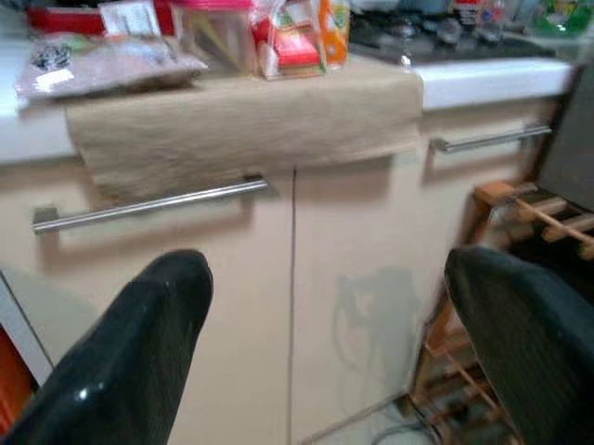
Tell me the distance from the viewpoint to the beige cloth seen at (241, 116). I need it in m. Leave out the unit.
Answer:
0.300
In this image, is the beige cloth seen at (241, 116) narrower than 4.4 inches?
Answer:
Yes.
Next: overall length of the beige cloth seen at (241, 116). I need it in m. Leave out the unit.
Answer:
0.303
